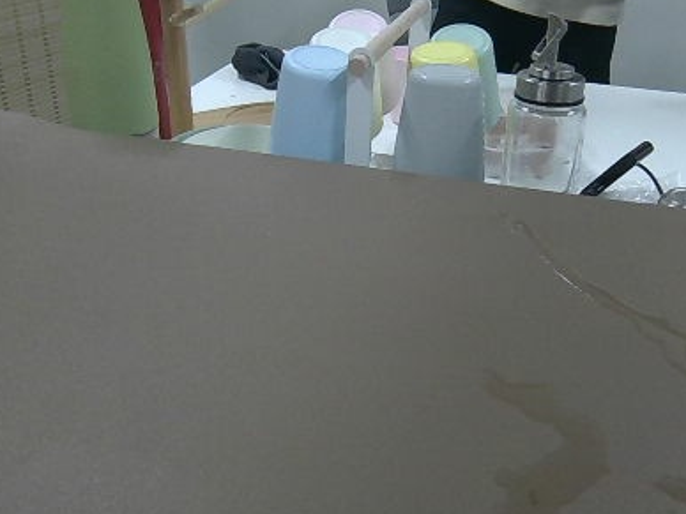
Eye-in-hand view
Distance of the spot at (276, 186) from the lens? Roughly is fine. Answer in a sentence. The depth is 556 mm.
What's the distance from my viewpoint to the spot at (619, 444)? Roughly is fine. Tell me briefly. About 331 mm from the camera.
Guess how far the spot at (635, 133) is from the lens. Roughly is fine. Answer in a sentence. That's 995 mm.
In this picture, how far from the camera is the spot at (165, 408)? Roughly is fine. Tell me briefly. Somewhere near 352 mm.
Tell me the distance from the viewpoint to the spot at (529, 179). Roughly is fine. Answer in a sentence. That's 611 mm.
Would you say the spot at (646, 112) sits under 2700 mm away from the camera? Yes
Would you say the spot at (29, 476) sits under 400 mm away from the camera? Yes
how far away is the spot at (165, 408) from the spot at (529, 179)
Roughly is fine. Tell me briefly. Just about 358 mm.
